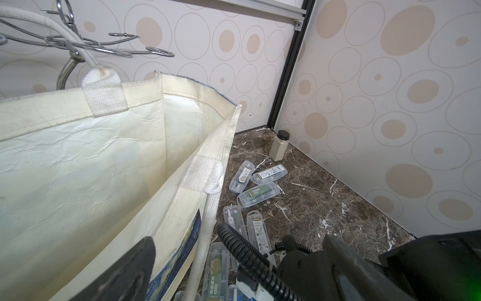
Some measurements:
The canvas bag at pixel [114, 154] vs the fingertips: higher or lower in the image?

higher

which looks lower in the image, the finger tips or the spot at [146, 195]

the finger tips

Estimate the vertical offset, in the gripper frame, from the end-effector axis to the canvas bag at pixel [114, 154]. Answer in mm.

down by 21

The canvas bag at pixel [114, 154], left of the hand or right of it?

left

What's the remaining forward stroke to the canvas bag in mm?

143

